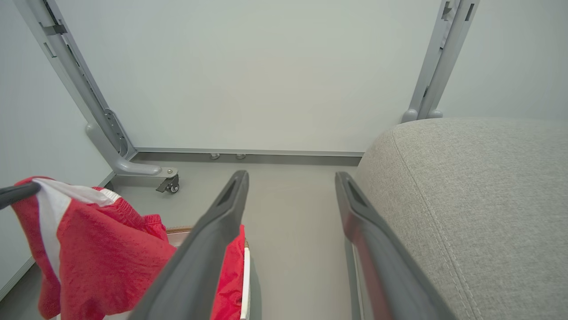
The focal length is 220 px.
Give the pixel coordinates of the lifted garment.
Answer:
[102,248]

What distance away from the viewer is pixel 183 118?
0.71m

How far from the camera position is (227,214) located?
0.08m

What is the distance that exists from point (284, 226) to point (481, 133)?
47.3cm

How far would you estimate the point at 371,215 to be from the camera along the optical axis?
0.08 meters

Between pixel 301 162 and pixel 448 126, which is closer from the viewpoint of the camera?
pixel 448 126

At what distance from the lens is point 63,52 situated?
1.798ft

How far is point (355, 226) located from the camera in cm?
8.1

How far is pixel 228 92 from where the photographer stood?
2.097ft

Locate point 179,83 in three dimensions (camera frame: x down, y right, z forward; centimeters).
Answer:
(-22.1, -30.8, 63.6)

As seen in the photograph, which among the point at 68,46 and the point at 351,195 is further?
the point at 68,46

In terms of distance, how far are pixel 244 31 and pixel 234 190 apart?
55.7 centimetres

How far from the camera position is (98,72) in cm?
63.0

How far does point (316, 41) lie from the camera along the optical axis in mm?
537

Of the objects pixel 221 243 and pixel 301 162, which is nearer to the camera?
pixel 221 243

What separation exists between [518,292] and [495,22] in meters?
0.60

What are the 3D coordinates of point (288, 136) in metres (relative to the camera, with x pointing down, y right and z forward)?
(-0.073, 0.015, 0.719)

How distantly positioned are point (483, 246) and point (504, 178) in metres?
0.10

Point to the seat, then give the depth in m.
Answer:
(466, 199), 0.229 m
